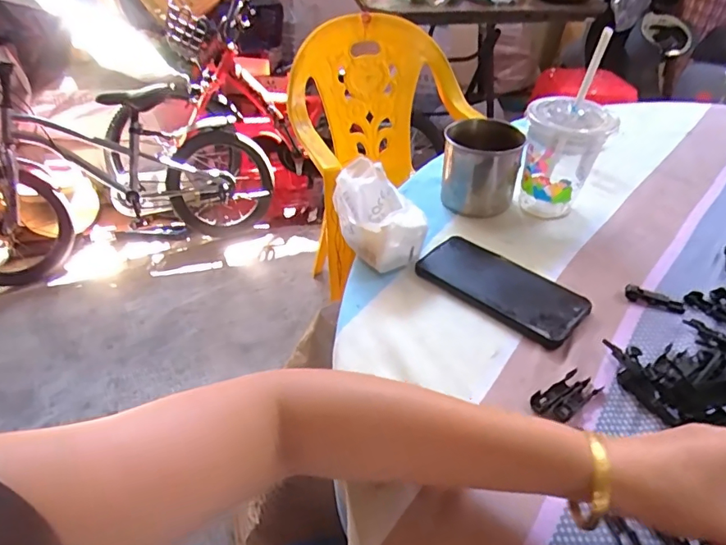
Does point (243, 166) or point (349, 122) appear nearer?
point (349, 122)

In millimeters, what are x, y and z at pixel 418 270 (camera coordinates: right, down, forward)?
(59, -2, 523)

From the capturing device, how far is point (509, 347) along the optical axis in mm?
444

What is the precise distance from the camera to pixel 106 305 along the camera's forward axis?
60.07 inches

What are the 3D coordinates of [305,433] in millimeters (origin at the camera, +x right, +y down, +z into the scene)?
(-37, 103, 314)

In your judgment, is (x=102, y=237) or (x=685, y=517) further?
(x=102, y=237)

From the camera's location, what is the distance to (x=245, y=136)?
1.698m

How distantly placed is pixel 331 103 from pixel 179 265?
0.759 m

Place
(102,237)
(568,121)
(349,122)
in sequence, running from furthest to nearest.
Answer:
(102,237)
(349,122)
(568,121)

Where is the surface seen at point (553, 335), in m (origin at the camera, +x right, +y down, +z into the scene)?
(0.170, 0.056, 0.440)

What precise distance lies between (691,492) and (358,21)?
4.324 feet

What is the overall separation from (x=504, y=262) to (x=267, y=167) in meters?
1.383

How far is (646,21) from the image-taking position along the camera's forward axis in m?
1.978

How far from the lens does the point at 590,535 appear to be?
1.047ft

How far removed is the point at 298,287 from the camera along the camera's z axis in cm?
166.2

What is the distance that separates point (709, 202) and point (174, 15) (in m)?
1.487

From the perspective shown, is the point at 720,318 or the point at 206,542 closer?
the point at 720,318

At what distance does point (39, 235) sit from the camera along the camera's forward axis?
5.122ft

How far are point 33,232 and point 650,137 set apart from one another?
1.682 metres

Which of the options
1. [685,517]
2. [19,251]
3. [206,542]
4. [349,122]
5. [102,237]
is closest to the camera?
[685,517]

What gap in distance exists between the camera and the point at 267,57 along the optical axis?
1.961 meters

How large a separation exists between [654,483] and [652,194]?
478 mm

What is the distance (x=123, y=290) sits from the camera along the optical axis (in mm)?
1589
